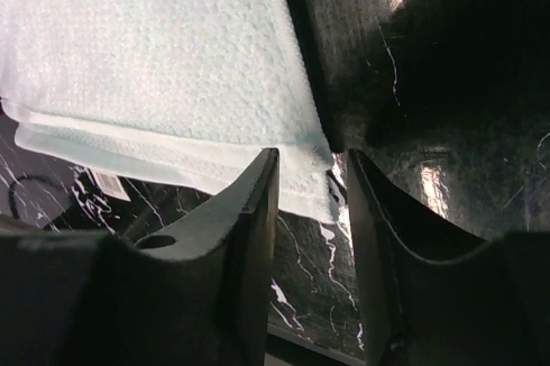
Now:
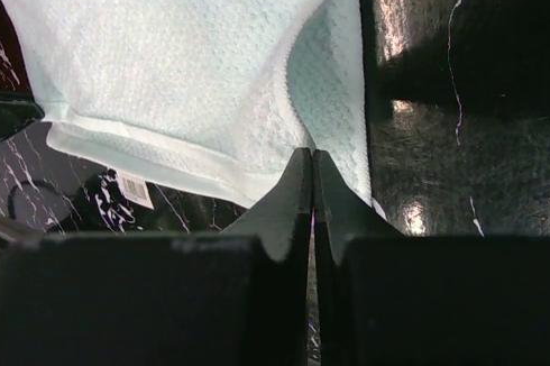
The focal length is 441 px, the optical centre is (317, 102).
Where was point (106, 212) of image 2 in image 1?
[84, 203]
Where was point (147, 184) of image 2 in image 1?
[117, 177]
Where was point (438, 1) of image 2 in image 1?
out of view
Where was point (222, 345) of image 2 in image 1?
on the gripper
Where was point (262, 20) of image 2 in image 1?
out of view
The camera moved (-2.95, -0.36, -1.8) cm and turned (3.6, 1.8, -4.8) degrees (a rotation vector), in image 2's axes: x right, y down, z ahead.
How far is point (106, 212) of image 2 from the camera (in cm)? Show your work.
Same point in image 1: (84, 203)
Lens distortion: small
With the camera's turn undone = (84, 203) rotated by (-3.6, -1.8, 4.8) degrees = (53, 213)
Shift in x = 53 - 106 = -53 px
Pixels from centre = 53 - 317 = -264 px
Depth = (focal length · move right - pixels from centre · move ahead) / shift = (441 · (-2.95) - (-264) · (-1.8)) / (-53) = (-1300.95 - 475.2) / (-53) = -1776.15 / (-53) = 33.5 cm
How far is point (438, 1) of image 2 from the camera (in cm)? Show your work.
Same point in image 1: out of view, so can't triangulate
Depth by eye ≈ 13.7 cm
